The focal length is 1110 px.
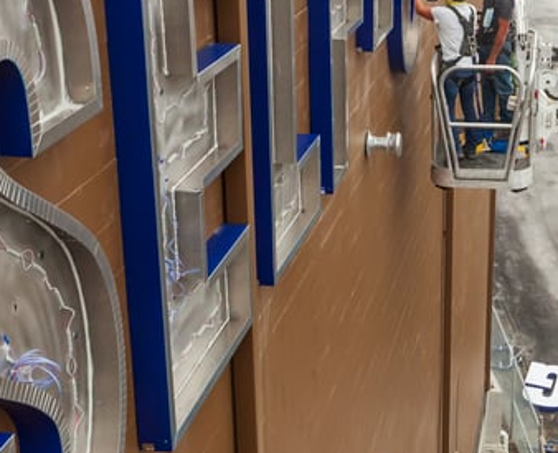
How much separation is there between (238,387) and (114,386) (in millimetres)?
1587

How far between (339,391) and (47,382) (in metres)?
4.05

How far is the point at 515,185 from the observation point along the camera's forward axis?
9170 millimetres

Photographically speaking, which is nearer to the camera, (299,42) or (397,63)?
(299,42)

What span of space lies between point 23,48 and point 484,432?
15722mm

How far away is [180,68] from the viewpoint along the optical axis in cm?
349

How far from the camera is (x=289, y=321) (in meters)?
5.47

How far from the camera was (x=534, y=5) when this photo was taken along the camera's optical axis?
37.8m

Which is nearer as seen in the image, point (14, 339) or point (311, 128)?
point (14, 339)

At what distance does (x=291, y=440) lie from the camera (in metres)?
5.57

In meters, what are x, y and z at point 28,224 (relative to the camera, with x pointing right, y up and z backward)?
(-0.59, 0.01, -2.63)

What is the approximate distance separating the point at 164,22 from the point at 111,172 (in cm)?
52

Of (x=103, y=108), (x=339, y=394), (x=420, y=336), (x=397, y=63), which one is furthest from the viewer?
(x=420, y=336)

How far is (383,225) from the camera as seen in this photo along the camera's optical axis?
322 inches

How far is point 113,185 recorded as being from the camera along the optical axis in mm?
3318

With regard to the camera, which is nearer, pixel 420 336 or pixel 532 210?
pixel 420 336

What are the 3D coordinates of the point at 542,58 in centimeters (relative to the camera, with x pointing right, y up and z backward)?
(307, 195, -1285)

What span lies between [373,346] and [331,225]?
65.6 inches

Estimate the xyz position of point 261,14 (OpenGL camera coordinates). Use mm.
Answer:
(-72, 883, -4579)

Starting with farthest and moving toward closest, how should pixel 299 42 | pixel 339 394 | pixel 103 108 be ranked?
pixel 339 394, pixel 299 42, pixel 103 108

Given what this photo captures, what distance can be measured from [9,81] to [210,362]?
1.89 metres

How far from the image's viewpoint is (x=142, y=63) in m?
3.20

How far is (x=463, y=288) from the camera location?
1390 cm
